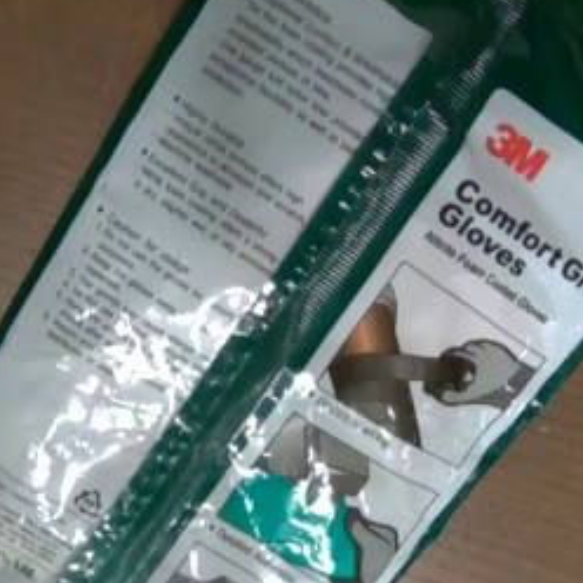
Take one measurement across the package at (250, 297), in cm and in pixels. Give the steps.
Real size: about 13.7 cm
Opposite edges: (95, 163), (468, 487)
Size in pixels = sqrt((468 - 95)^2 + (487 - 163)^2) = 494 px
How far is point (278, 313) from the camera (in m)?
0.207
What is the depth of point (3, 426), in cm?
22.2
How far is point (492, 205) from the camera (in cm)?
19.5
